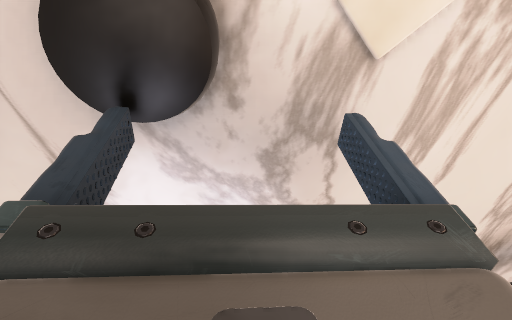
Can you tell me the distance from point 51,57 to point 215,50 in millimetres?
79

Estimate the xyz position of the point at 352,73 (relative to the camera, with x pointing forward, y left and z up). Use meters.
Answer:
(0.190, -0.060, 0.054)

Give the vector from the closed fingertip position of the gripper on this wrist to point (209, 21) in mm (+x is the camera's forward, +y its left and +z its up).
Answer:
(-16, 14, 49)

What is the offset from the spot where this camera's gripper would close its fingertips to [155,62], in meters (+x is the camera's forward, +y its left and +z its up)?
(-0.018, 0.039, 0.029)

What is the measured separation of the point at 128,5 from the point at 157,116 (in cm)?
5.6

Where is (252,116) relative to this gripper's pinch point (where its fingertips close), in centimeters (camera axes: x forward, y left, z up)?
(3.9, -0.6, 1.1)

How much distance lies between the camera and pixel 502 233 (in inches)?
11.37

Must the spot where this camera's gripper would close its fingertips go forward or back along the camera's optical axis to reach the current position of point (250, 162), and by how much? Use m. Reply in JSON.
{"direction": "forward", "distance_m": 0.060}

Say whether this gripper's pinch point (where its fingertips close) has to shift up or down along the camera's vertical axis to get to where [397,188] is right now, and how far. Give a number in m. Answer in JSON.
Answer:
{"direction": "down", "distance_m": 0.028}

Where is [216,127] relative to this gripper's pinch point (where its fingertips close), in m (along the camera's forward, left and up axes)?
(0.042, 0.018, 0.004)

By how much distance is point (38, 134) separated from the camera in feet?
0.650

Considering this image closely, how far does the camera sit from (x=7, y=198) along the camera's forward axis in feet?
0.738

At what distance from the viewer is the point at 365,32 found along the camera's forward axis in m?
0.172

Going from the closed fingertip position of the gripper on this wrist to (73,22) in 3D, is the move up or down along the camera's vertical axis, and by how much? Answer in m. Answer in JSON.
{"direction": "up", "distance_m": 0.042}

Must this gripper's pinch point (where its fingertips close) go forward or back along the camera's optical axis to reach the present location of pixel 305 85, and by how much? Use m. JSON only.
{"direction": "forward", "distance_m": 0.030}

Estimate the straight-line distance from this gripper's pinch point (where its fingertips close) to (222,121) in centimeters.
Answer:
4.3

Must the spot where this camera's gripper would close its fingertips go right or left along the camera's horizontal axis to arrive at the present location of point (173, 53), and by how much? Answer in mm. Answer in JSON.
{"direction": "left", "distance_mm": 30}

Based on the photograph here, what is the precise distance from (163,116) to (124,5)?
57 mm

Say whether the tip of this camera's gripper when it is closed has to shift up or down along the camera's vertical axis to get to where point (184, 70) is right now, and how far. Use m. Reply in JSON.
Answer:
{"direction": "up", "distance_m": 0.026}

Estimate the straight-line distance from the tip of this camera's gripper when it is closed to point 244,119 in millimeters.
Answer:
41
